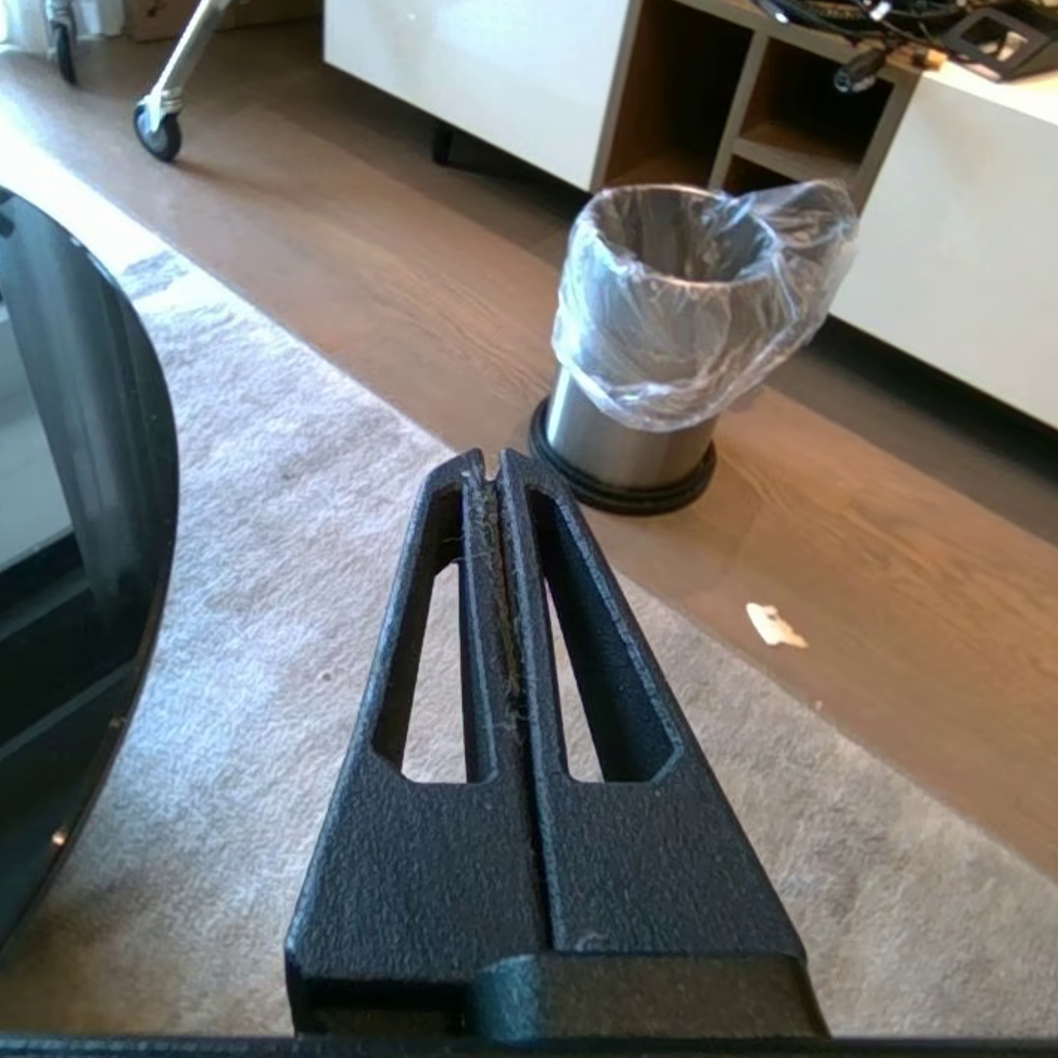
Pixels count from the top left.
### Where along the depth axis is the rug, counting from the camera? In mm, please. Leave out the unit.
823

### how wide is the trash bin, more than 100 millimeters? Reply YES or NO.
YES.

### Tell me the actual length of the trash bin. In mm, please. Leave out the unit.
351

